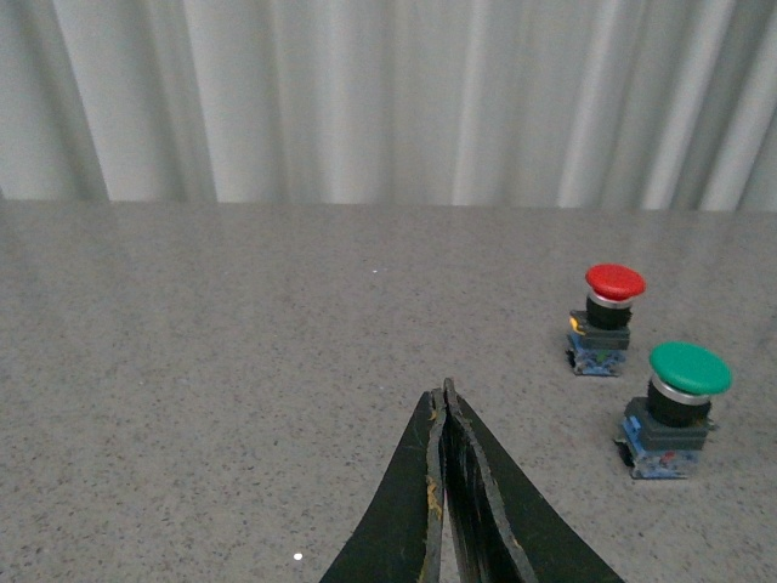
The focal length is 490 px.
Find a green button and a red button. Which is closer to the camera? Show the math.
Green button: at (684, 364), depth ≈ 24.4 cm
Red button: at (613, 282), depth ≈ 32.0 cm
Comparison: 24.4 < 32.0
Closer: green button
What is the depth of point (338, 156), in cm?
62.2
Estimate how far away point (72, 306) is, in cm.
43.8
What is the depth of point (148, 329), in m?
0.405
